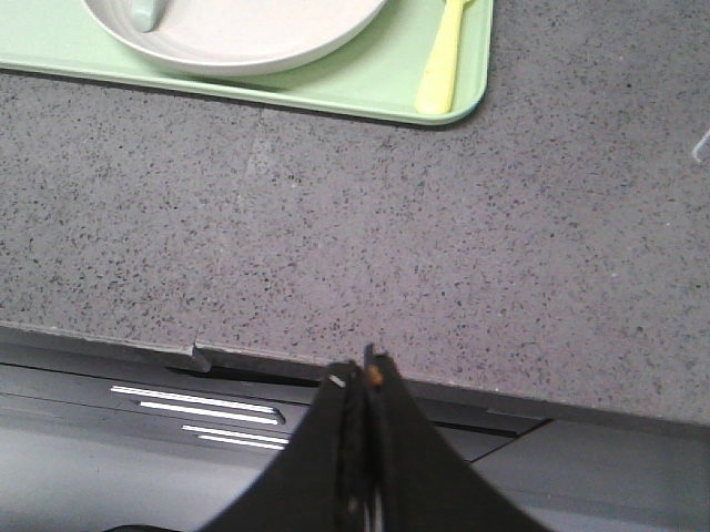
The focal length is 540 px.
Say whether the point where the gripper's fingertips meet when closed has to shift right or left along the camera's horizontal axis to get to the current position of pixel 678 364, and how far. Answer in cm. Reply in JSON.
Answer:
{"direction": "right", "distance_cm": 16.3}

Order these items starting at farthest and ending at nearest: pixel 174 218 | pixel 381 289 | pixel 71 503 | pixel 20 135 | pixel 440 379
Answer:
1. pixel 71 503
2. pixel 20 135
3. pixel 174 218
4. pixel 381 289
5. pixel 440 379

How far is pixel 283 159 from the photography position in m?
0.337

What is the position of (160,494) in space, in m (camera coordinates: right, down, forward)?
(-0.380, 0.481, 1.095)

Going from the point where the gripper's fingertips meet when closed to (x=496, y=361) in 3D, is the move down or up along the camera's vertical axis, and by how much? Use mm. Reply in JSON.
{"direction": "down", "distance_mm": 24}

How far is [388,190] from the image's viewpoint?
1.071ft

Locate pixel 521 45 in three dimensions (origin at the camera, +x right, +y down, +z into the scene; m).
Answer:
(0.117, -0.142, 0.378)

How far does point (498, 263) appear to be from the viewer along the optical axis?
1.000 feet

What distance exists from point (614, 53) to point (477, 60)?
9.4cm

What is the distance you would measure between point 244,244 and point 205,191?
4.4cm

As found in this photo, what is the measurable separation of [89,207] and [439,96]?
8.80 inches

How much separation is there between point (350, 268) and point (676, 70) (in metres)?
0.261

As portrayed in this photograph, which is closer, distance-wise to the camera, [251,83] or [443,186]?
[443,186]

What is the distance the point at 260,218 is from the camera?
319 millimetres

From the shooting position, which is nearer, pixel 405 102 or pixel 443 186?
pixel 443 186

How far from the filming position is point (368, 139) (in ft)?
1.128

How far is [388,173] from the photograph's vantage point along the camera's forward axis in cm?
33.2

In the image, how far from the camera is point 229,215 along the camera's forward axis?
31.9 centimetres

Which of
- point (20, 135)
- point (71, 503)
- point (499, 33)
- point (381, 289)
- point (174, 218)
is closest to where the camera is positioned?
point (381, 289)

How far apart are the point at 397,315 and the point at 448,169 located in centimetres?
10.0

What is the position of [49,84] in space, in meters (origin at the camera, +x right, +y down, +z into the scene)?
(-0.200, -0.111, 0.364)

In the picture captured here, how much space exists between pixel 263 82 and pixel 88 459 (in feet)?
3.433

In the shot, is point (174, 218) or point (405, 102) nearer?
point (174, 218)

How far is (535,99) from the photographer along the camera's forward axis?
35.7 cm

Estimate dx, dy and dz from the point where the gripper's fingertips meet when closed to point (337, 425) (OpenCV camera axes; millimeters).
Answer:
(-5, -5, -30)

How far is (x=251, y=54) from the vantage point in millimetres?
373

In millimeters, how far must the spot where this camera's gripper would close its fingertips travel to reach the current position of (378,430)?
32
